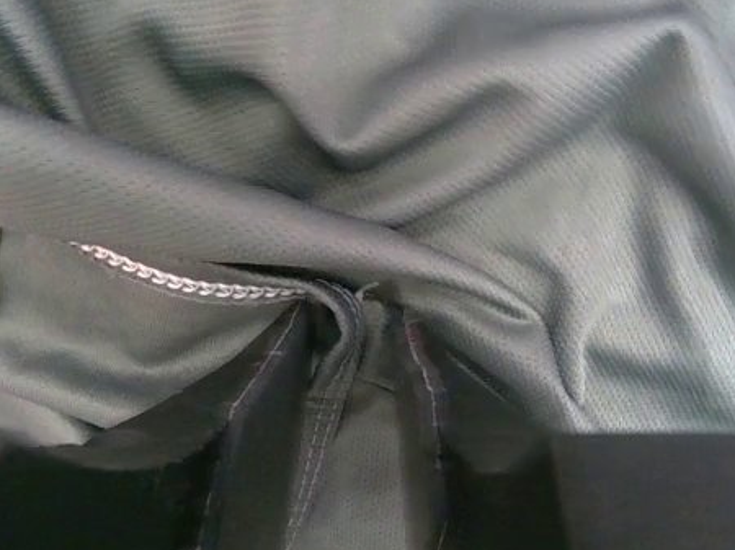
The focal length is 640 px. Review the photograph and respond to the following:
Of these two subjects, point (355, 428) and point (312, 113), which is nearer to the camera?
point (312, 113)

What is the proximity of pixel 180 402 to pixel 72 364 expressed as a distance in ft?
0.214

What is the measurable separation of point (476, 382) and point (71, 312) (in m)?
0.094

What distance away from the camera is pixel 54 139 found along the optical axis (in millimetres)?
113

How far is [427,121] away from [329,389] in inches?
2.51

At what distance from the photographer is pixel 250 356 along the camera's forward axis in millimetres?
113

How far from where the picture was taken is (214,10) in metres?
0.124

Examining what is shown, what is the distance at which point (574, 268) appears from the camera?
137mm

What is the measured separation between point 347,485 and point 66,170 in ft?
0.306

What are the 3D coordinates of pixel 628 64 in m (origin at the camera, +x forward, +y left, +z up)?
(0.124, -0.052, 0.042)

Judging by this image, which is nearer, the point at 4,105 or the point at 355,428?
the point at 4,105

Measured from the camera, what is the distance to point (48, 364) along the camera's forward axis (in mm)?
144

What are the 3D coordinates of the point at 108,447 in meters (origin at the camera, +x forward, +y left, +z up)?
(0.069, 0.028, -0.019)

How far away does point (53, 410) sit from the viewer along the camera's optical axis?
148mm

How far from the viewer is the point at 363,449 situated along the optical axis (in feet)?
0.499

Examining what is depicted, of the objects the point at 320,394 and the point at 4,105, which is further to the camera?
the point at 320,394

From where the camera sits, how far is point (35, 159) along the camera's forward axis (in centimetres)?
11.2

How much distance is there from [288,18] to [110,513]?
0.333 feet

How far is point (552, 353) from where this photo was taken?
143 millimetres

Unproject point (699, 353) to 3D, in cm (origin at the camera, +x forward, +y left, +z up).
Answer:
(14.0, -7.4, -1.7)

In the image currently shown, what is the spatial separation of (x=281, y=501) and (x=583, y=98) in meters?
0.100
